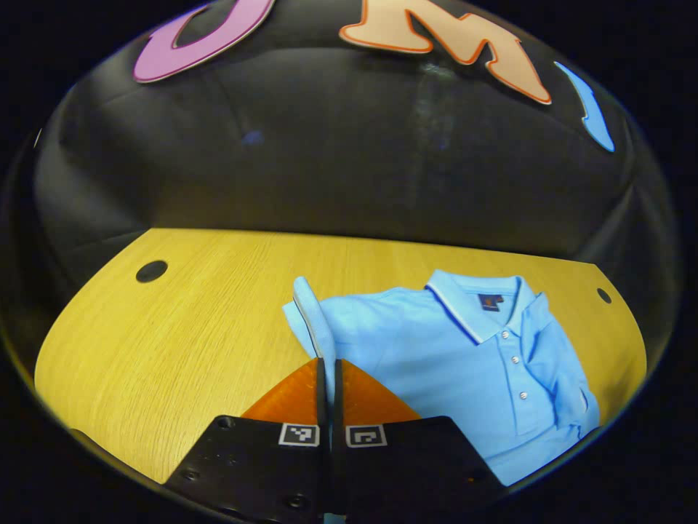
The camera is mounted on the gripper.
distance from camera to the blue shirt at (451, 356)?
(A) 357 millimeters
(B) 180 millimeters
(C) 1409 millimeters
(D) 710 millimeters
(B)
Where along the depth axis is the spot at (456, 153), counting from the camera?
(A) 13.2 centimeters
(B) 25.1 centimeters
(B)
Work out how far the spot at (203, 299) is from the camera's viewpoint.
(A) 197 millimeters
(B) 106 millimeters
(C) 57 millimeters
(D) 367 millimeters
(A)
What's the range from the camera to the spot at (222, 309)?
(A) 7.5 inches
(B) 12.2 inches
(A)
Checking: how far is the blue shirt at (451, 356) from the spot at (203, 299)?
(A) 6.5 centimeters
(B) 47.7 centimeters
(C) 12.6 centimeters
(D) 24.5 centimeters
(D)
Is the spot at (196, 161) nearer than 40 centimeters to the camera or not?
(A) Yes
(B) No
(A)
